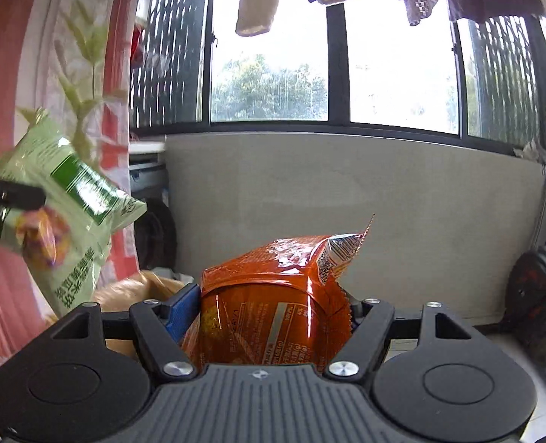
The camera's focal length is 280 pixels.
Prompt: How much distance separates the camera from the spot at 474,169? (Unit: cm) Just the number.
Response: 119.4

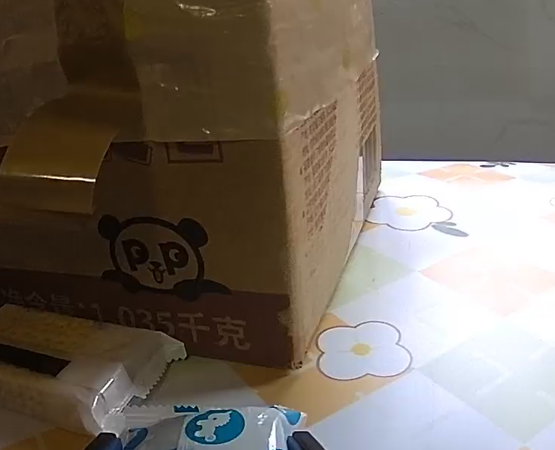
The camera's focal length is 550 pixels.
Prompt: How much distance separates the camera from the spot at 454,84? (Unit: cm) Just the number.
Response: 143.1

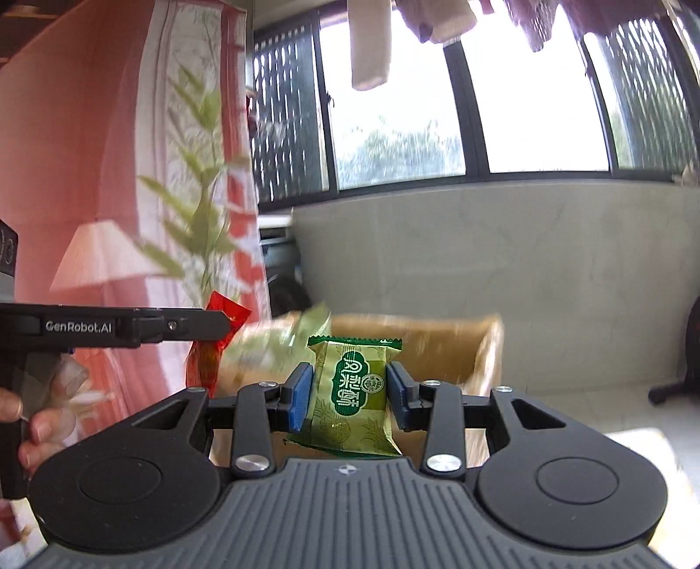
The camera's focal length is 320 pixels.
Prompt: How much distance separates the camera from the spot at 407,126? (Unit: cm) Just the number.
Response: 148.4

